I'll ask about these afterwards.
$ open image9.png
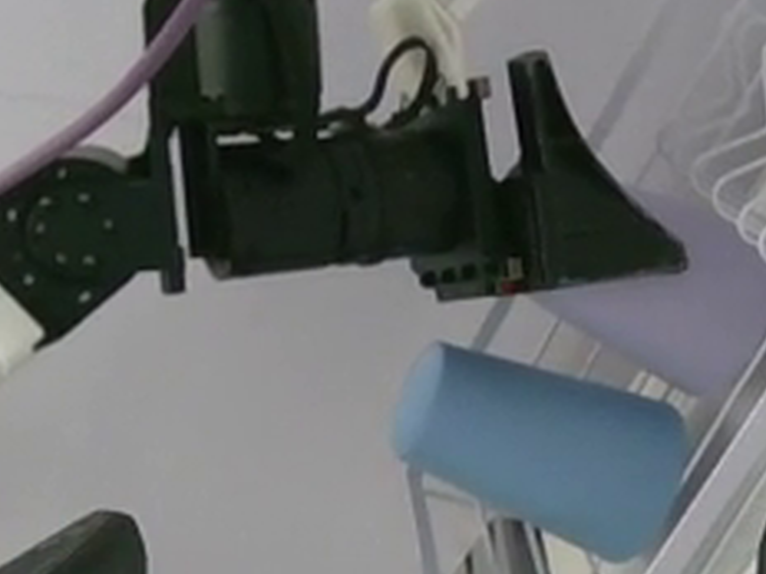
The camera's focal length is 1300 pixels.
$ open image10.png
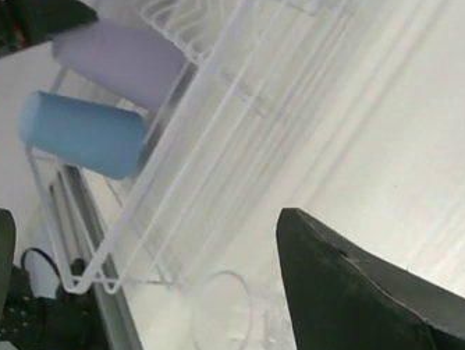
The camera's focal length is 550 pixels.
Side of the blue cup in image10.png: left.
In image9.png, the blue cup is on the right.
